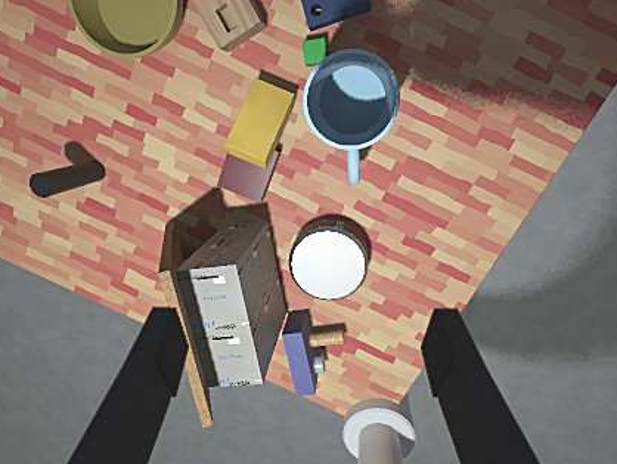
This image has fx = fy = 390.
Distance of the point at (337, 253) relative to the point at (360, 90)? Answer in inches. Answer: 6 inches
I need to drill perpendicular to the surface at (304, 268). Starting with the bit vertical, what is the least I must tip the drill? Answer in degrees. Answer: 0°
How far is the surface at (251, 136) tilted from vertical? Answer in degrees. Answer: 64°
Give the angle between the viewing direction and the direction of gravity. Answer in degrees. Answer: 20°
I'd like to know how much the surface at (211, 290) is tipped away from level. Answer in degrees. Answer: 0°
